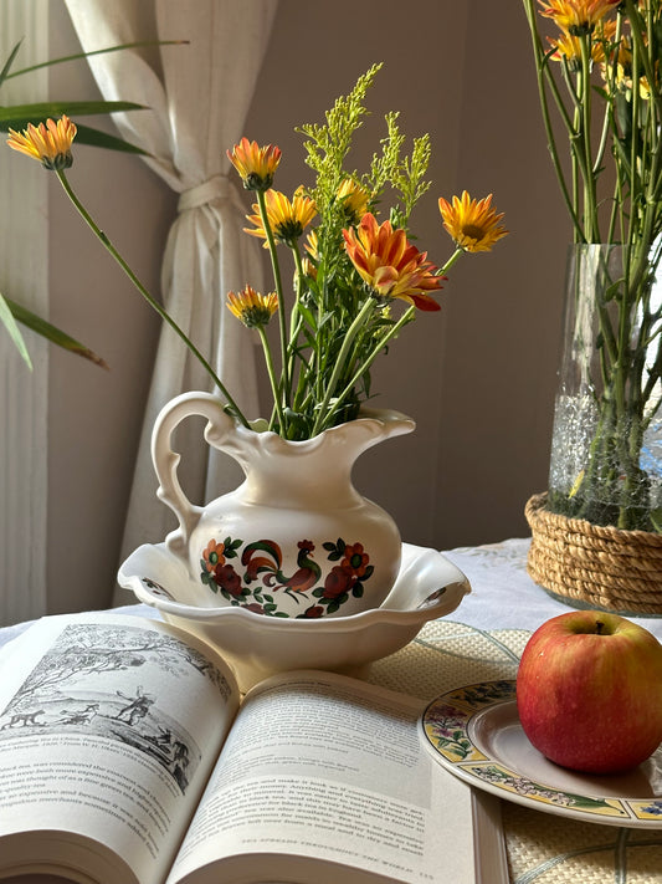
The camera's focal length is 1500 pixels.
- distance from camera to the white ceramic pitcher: 38.9 inches
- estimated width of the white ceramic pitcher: 7.1 inches
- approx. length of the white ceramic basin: 8.4 inches
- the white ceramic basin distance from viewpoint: 36.8 inches
